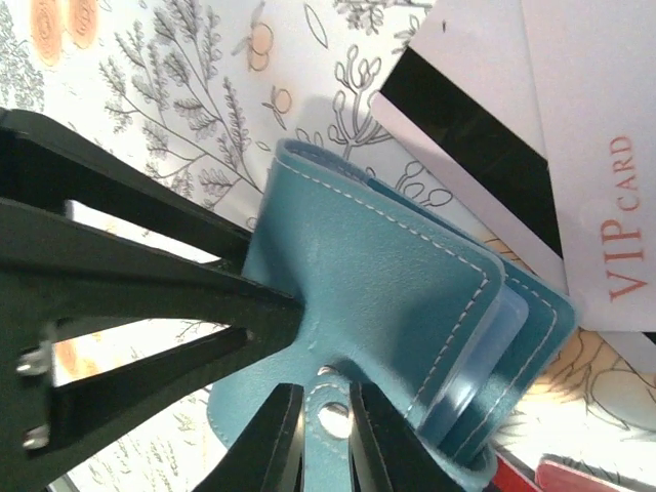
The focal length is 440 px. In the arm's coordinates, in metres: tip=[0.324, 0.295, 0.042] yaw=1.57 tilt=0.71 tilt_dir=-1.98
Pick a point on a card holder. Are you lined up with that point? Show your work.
Card holder: pixel (413, 296)
Going straight down, the gripper lands at: (374, 378)
Offset right in the picture ≈ 0.010 m
Offset up in the picture ≈ 0.022 m
Picture right, in the arm's axes = (cos(yaw), sin(yaw)) = (cos(1.57), sin(1.57)) = (0.001, 1.000)
Picture up, in the arm's axes = (-sin(yaw), cos(yaw)) = (-1.000, 0.001)
Move = offset right × picture right + offset up × picture up = 0.010 × (0.001, 1.000) + 0.022 × (-1.000, 0.001) = (-0.022, 0.010) m
Target = tip + move = (0.324, 0.295) + (-0.022, 0.010) = (0.302, 0.305) m
Distance to move = √((-0.022)² + 0.010²) = 0.024 m
Lined up (within 0.02 m)? 0.024 ≥ 0.02, so no
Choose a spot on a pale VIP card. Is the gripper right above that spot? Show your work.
Pale VIP card: pixel (646, 64)
Going straight down, the gripper lands at: (374, 378)
Offset right in the picture ≈ 0.047 m
Offset up in the picture ≈ 0.068 m
Picture right, in the arm's axes = (cos(yaw), sin(yaw)) = (cos(1.57), sin(1.57)) = (0.001, 1.000)
Picture up, in the arm's axes = (-sin(yaw), cos(yaw)) = (-1.000, 0.001)
Move = offset right × picture right + offset up × picture up = 0.047 × (0.001, 1.000) + 0.068 × (-1.000, 0.001) = (-0.068, 0.047) m
Target = tip + move = (0.324, 0.295) + (-0.068, 0.047) = (0.256, 0.342) m
Distance to move = √((-0.068)² + 0.047²) = 0.083 m
Lined up (within 0.02 m)? 0.083 ≥ 0.02, so no
